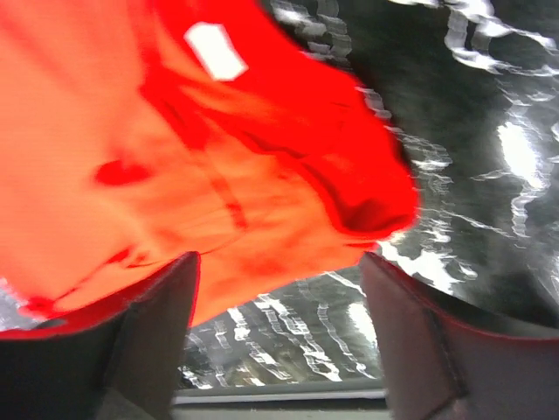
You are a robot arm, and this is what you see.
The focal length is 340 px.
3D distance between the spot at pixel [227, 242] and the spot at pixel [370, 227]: 11.0 centimeters
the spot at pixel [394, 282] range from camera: 10.6 centimeters
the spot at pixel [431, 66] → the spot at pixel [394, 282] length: 10.2 centimeters
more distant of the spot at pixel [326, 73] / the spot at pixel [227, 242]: the spot at pixel [227, 242]
